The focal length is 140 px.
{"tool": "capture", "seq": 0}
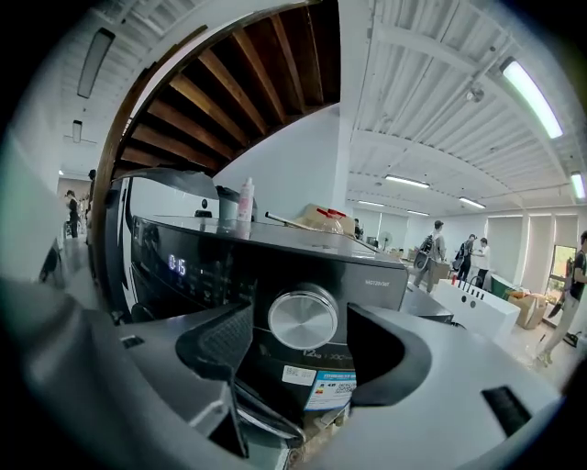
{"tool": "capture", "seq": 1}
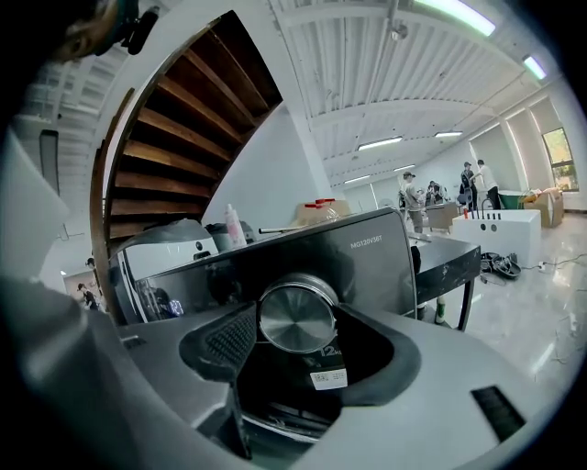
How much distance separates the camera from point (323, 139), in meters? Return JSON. {"estimate_m": 2.72}
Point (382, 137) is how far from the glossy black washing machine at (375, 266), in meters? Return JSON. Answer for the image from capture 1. {"estimate_m": 4.45}
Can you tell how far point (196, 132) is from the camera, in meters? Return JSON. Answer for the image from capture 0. {"estimate_m": 1.03}
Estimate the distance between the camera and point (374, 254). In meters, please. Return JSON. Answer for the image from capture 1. {"estimate_m": 0.10}
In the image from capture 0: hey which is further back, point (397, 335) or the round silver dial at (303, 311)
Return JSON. {"estimate": "round silver dial at (303, 311)"}
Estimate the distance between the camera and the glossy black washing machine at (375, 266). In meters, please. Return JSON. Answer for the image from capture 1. {"estimate_m": 0.10}
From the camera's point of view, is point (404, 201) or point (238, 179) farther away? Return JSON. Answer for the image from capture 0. {"estimate": "point (404, 201)"}
